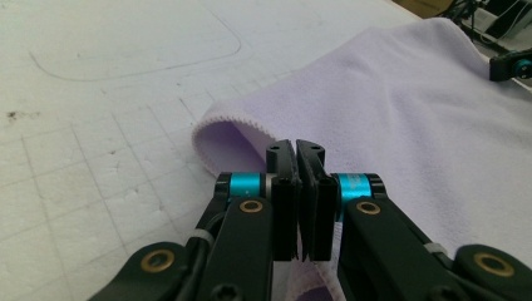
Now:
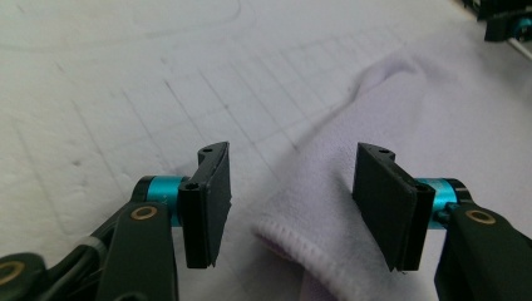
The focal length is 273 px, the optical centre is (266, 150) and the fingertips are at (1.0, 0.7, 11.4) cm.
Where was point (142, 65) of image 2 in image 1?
[162, 88]
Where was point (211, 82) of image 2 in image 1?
[215, 98]
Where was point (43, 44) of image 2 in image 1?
[92, 77]
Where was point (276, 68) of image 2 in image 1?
[270, 86]
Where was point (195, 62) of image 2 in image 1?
[203, 84]
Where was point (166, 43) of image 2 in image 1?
[181, 73]
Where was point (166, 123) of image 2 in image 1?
[179, 126]
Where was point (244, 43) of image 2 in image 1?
[243, 70]
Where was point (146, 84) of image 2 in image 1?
[165, 101]
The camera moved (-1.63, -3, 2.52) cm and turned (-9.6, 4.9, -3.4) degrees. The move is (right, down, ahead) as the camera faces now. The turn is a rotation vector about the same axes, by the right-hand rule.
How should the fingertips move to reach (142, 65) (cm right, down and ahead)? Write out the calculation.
Match in image 1: (162, 88)
Lens distortion: small
With the camera's turn undone = (162, 88) rotated by (9.6, -4.9, 3.4) degrees = (133, 26)
Parallax in y = 26 − 65 = -39 px
Pixels from centre = 26 − 150 = -124 px
Depth = (focal length × move down − pixels from centre × move ahead) / parallax = (273 × (-3) − (-124) × 2.52) / (-39) = (-819 − (-312.48)) / (-39) = -506.52 / (-39) = 13.0 cm
Right of the camera = (x − centre x) × depth / focal length = (142 − 266) × 13.0 / 273 = -5.9 cm
Down from the camera = (y − centre y) × depth / focal length = (65 − 150) × 13.0 / 273 = -4.0 cm
Offset = (right, down, depth) − fingertips = (-5.9, -4.0, 13.0) − (1.0, 0.7, 11.4) = (-6.9, -4.7, 1.6) cm
Between the fingers? no
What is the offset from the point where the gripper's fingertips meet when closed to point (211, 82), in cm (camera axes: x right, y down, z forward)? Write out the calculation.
Match in image 1: (215, 98)
Lens distortion: small
With the camera's turn undone = (215, 98) rotated by (9.6, -4.9, 3.4) degrees = (192, 43)
Parallax in y = 43 − 82 = -39 px
Pixels from centre = 43 − 150 = -107 px
Depth = (focal length × move down − pixels from centre × move ahead) / parallax = (273 × (-3) − (-107) × 2.52) / (-39) = (-819 − (-269.64)) / (-39) = -549.36 / (-39) = 14.1 cm
Right of the camera = (x − centre x) × depth / focal length = (211 − 266) × 14.1 / 273 = -2.8 cm
Down from the camera = (y − centre y) × depth / focal length = (82 − 150) × 14.1 / 273 = -3.5 cm
Offset = (right, down, depth) − fingertips = (-2.8, -3.5, 14.1) − (1.0, 0.7, 11.4) = (-3.8, -4.2, 2.7) cm
Between the fingers? no
